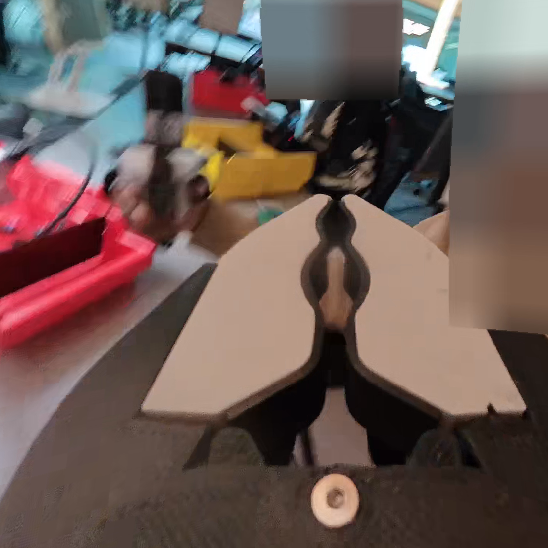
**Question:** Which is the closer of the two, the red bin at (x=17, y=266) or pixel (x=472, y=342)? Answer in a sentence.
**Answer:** Depth-wise, of the red bin at (x=17, y=266) and pixel (x=472, y=342), the nearer is pixel (x=472, y=342).

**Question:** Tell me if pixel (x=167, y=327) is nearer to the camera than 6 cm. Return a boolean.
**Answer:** False

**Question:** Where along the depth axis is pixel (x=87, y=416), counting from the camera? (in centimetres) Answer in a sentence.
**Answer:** From the look of it, pixel (x=87, y=416) is 7.1 cm from the camera.

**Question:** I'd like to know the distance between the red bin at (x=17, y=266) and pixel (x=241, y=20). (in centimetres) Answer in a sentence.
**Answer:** The segment joining the red bin at (x=17, y=266) and pixel (x=241, y=20) has a length of 239.7 cm.

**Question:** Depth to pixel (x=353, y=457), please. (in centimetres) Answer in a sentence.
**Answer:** Pixel (x=353, y=457) sits 44.5 cm from the camera.

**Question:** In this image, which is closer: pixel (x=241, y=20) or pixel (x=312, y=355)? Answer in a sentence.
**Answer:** Between pixel (x=241, y=20) and pixel (x=312, y=355), the one closer to the camera is pixel (x=312, y=355).

